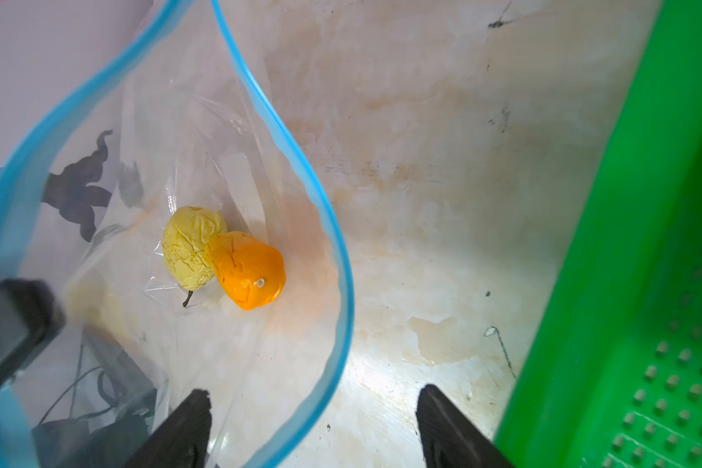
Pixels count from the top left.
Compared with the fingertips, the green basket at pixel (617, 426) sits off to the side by 15 centimetres right.
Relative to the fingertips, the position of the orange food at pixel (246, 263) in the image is higher.
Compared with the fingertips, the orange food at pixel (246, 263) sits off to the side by 5 centimetres left.
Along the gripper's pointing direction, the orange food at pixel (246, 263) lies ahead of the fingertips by 12 centimetres.
